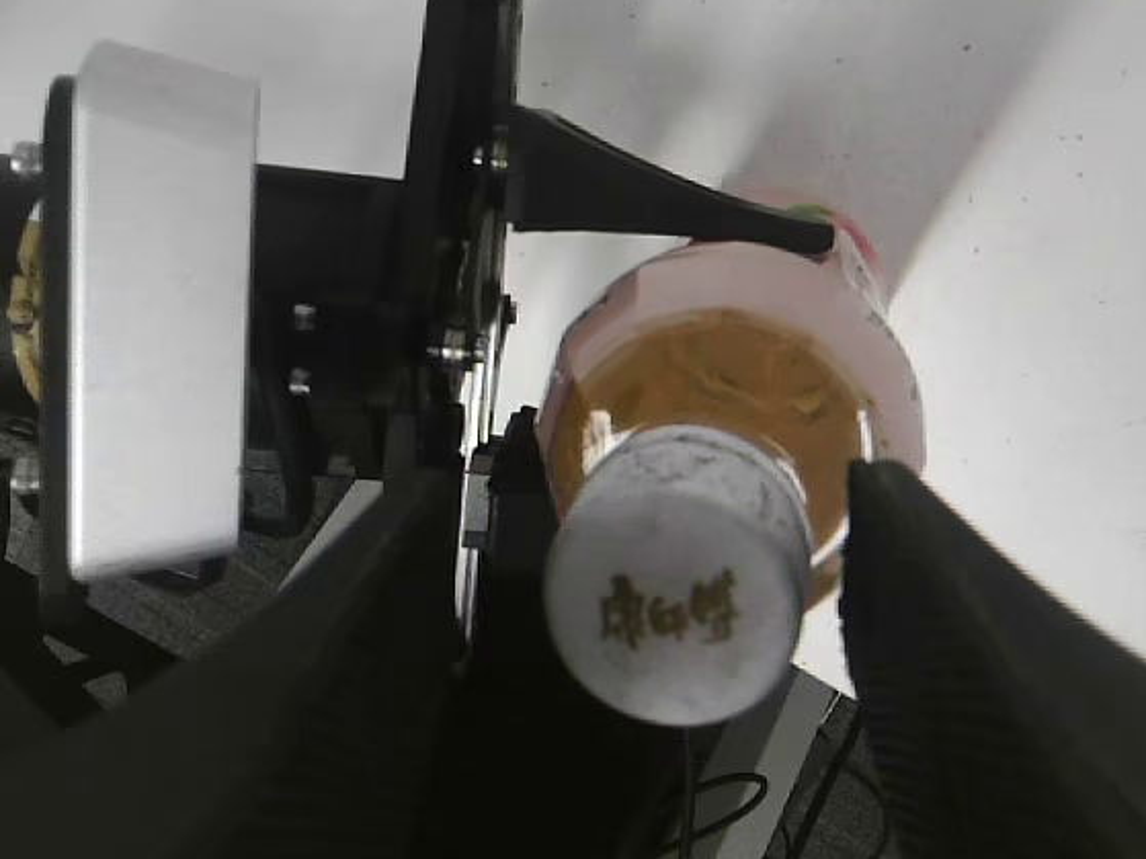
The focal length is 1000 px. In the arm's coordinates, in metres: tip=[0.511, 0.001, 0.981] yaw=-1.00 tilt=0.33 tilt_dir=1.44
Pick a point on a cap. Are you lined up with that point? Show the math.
Cap: pixel (677, 583)
Spot straight below the gripper: (652, 540)
Error right in the image ≈ 0.006 m
Error up in the image ≈ 0.002 m
Image right, in the arm's axes = (cos(yaw), sin(yaw)) = (cos(-1.00), sin(-1.00)) = (0.540, -0.841)
Image up, in the arm's axes = (-sin(yaw), cos(yaw)) = (0.841, 0.540)
Move = error right × image right + error up × image up = 0.006 × (0.540, -0.841) + 0.002 × (0.841, 0.540) = (0.005, -0.004) m
Goal = tip + move = (0.511, 0.001) + (0.005, -0.004) = (0.516, -0.003) m
Distance to move = √(0.005² + (-0.004)²) = 0.006 m
Lined up (within 0.02 m)? 0.006 < 0.02, so yes
